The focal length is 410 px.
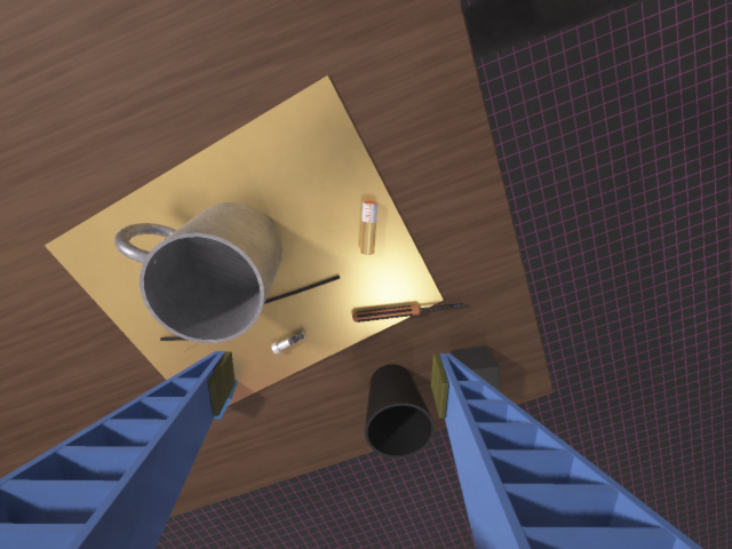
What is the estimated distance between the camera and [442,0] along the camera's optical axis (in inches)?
13.13

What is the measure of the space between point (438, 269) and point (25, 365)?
0.46m

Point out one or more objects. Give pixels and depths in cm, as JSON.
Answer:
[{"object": "bolt", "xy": [287, 342], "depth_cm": 43.4}, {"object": "mug", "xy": [207, 271], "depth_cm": 40.5}, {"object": "cup", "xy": [397, 422], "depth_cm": 45.1}, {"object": "cube", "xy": [480, 363], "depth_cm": 43.4}, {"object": "battery", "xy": [368, 228], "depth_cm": 38.6}, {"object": "screwdriver", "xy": [395, 312], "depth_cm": 42.6}]

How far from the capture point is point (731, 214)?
3.791 feet

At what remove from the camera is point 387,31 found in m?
0.34

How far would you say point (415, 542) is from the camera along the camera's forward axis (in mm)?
1616

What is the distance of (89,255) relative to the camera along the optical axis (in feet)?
1.30

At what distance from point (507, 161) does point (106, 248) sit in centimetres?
95.4

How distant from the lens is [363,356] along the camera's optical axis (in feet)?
1.51

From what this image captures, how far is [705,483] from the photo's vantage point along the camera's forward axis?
5.158ft

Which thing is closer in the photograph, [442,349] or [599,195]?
[442,349]

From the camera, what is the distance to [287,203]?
0.39m

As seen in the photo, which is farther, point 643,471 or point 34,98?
point 643,471

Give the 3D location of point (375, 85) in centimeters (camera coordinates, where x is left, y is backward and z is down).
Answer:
(-0.8, -35.5, -16.5)

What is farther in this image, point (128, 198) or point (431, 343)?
point (431, 343)

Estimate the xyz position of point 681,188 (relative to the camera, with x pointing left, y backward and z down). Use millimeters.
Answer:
(-865, -1118, -237)

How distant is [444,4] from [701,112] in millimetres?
1084

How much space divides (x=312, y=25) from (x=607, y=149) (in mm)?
1005
